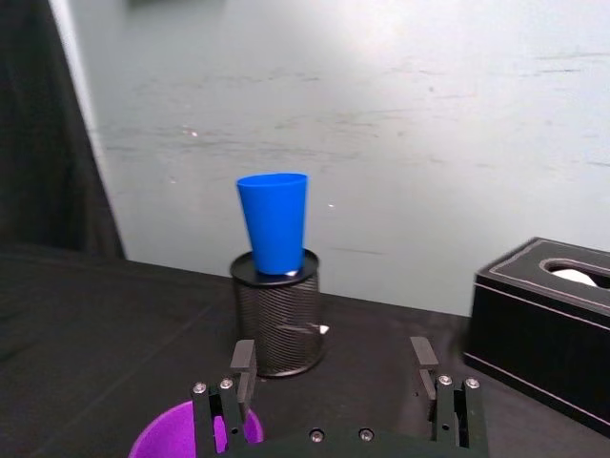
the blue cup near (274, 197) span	9.7 cm
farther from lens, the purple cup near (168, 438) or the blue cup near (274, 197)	the blue cup
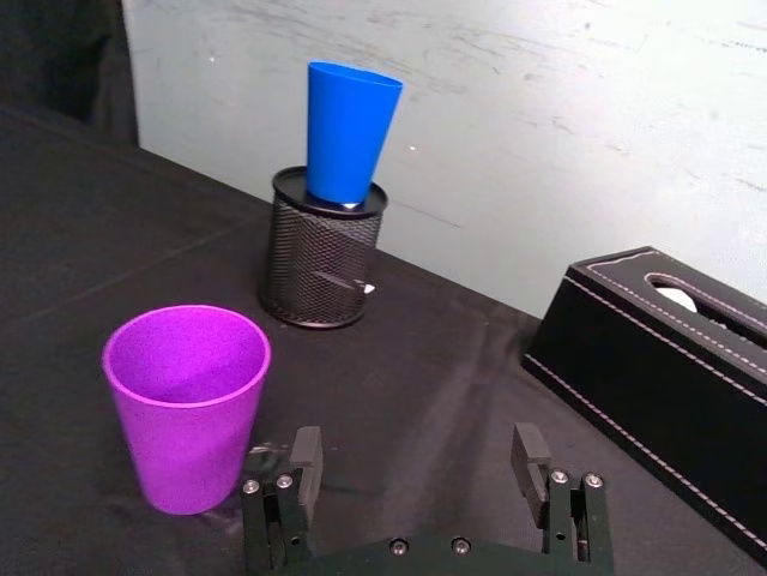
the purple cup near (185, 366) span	9.1 cm
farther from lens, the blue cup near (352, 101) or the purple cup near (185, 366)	the blue cup
